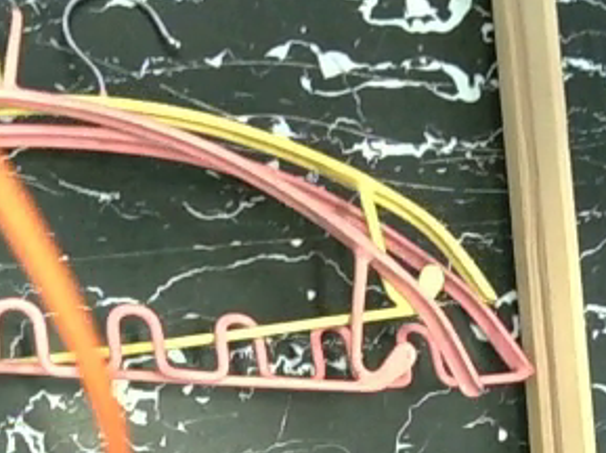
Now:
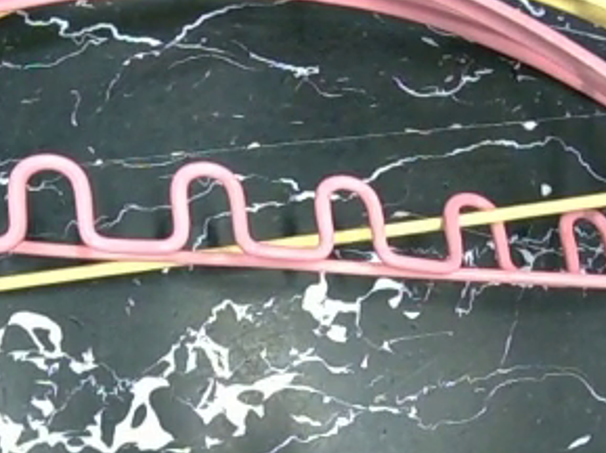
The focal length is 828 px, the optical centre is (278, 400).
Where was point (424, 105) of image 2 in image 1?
[209, 226]
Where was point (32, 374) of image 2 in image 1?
out of view
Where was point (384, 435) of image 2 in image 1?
out of view
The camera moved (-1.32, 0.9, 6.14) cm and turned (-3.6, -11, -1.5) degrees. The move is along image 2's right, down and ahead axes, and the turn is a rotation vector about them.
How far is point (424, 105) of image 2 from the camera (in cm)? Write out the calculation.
Match in image 1: (209, 226)
Lens distortion: small
Without the rotation = (209, 226) rotated by (3.6, 11, 1.5) degrees = (374, 170)
Shift in y = 170 - 105 = 65 px
Pixels from centre = 170 - 400 = -230 px
Depth = (focal length · move down - pixels from centre · move ahead) / shift = (828 · 0.9 - (-230) · 6.14) / 65 = (745.2 - (-1412.2)) / 65 = 2157.4 / 65 = 33.2 cm
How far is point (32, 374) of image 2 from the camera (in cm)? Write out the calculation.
Match in image 1: out of view, so can't triangulate
Depth ≈ 30.7 cm
